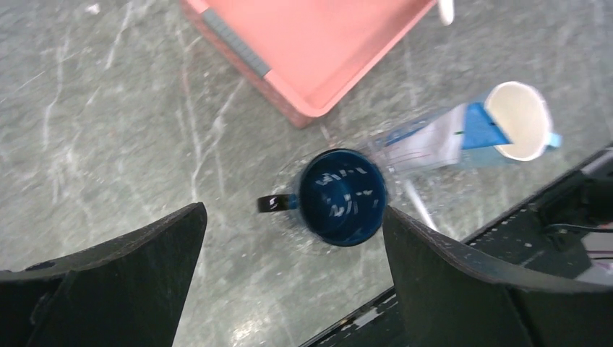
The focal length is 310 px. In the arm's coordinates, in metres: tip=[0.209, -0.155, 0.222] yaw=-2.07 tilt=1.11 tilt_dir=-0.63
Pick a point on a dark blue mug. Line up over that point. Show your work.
Dark blue mug: at (337, 199)
Where the gripper would land: (250, 226)
Error right in the picture ≈ 0.095 m
Error up in the picture ≈ 0.033 m
Picture right, in the arm's axes = (cos(yaw), sin(yaw)) = (cos(-2.07), sin(-2.07)) = (-0.479, -0.878)
Picture up, in the arm's axes = (-sin(yaw), cos(yaw)) = (0.878, -0.479)
Move = error right * picture right + error up * picture up = 0.095 * (-0.479, -0.878) + 0.033 * (0.878, -0.479) = (-0.017, -0.099) m
Goal = tip + move = (0.209, -0.155) + (-0.017, -0.099) = (0.192, -0.254) m
Length of the move = sqrt((-0.017)^2 + (-0.099)^2) = 0.100 m
Lined up before the move (within 0.02 m)? 0.100 >= 0.02, so no
